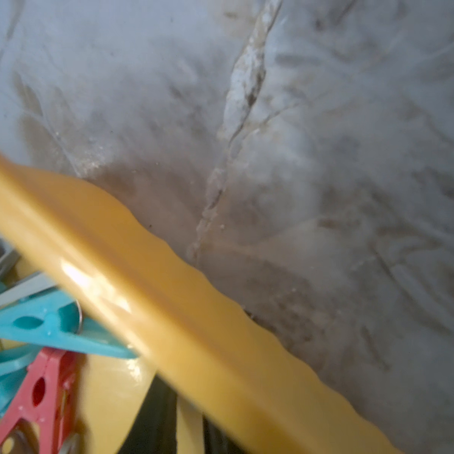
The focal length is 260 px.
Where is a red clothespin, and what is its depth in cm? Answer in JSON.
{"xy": [41, 405], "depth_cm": 9.3}
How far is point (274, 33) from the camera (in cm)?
8.3
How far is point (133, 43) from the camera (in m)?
0.088
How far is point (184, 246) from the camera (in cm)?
9.5
